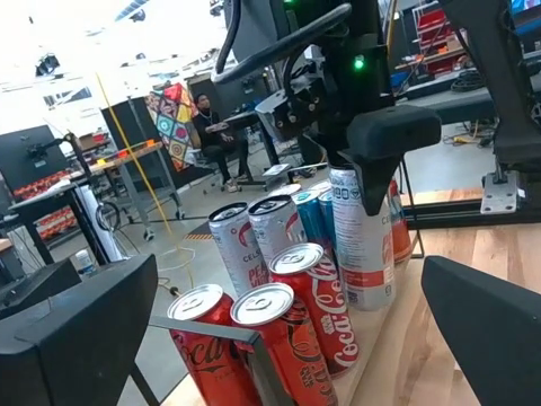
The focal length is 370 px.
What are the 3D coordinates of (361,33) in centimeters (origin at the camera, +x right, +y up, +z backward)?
(7.4, 13.8, -30.0)

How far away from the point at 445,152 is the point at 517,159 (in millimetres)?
3386

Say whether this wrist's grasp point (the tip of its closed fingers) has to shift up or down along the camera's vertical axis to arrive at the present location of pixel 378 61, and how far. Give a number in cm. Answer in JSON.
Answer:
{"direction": "up", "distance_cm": 14.0}

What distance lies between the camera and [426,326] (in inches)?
17.65

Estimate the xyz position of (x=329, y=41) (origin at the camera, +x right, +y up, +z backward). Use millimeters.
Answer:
(48, 132, -300)

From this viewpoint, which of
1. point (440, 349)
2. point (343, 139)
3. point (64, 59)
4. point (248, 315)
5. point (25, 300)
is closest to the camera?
point (248, 315)

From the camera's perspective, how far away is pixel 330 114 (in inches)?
12.78

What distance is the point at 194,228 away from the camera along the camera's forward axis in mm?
3960

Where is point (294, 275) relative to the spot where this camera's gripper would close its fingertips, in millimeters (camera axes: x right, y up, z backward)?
(15, -45, -217)

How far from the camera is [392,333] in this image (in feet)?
1.494

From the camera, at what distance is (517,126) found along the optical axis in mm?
534

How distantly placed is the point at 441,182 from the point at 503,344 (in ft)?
10.587

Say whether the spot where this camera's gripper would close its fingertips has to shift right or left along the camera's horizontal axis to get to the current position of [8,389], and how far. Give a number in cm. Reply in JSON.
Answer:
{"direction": "left", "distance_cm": 4.4}

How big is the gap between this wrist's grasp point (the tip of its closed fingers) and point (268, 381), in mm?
183

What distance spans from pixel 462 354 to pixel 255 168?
493.0 centimetres

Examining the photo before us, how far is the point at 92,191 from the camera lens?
332.1 centimetres

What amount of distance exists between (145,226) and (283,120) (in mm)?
4368

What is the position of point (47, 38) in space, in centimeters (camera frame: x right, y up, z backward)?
(-288.7, 212.3, -459.5)

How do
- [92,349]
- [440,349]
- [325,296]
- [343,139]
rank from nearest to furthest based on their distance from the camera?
[92,349] → [325,296] → [343,139] → [440,349]

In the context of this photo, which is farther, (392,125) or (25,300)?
(25,300)

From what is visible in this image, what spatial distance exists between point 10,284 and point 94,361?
9.142 ft

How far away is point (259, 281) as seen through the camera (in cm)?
45.9

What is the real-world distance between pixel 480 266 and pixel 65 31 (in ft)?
18.519

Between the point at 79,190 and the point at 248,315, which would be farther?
the point at 79,190

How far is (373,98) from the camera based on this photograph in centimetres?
32.0

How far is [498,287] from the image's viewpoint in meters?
0.083

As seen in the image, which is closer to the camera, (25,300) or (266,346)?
(266,346)
